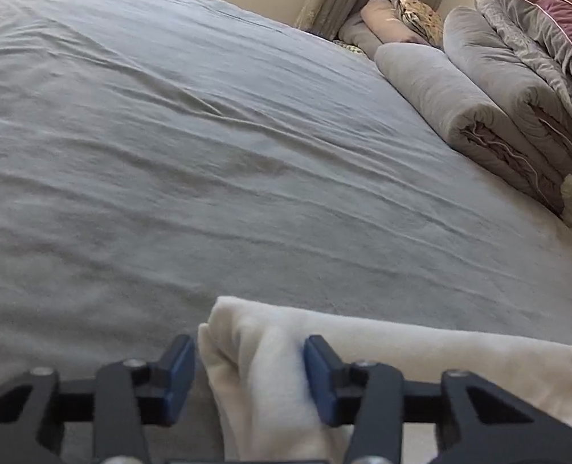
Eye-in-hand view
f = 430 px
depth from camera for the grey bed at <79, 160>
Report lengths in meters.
0.253 meters
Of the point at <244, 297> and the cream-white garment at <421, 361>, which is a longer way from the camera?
The point at <244, 297>
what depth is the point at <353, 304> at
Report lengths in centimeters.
26.0 centimeters
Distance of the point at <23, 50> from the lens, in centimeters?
35.1 centimeters
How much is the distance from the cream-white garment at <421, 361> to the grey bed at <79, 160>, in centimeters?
23.6 centimeters
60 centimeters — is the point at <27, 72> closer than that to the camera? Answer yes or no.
Yes
